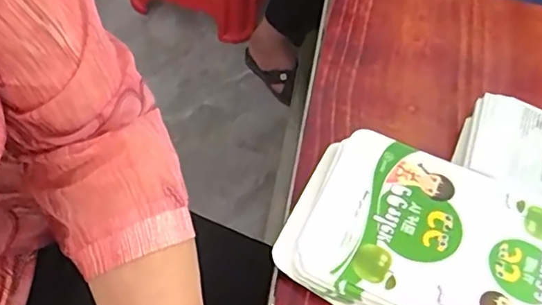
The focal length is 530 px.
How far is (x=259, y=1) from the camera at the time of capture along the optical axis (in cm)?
127.0

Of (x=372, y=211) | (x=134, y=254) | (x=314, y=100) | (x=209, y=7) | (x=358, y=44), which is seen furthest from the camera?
(x=209, y=7)

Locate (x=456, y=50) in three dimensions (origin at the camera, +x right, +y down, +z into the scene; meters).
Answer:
(0.203, -0.114, 0.593)

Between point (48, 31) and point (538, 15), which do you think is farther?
point (538, 15)

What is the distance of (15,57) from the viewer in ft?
0.800

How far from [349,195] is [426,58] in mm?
225

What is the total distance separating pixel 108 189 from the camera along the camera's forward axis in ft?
0.974

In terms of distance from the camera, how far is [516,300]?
39.4 cm

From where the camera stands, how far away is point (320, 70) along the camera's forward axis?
0.550m

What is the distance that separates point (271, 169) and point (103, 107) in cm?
85.8

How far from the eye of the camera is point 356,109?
526 mm

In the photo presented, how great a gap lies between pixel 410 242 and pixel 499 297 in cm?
6.9

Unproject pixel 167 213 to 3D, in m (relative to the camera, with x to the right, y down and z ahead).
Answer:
(-0.060, 0.035, 0.304)

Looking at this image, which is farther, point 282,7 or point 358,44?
point 282,7

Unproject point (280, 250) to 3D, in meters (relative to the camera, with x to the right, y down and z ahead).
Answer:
(0.006, 0.075, 0.412)

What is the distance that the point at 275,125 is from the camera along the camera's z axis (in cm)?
121.3

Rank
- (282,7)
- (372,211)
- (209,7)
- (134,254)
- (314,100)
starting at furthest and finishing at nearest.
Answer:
(209,7), (282,7), (314,100), (372,211), (134,254)

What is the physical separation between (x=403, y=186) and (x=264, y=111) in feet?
2.756

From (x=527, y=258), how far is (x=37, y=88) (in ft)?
1.191

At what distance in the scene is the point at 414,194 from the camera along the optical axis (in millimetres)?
443

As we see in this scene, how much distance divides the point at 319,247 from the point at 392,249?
5.5 centimetres

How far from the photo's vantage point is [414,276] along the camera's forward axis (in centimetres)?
40.1

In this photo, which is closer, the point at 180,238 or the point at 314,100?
the point at 180,238
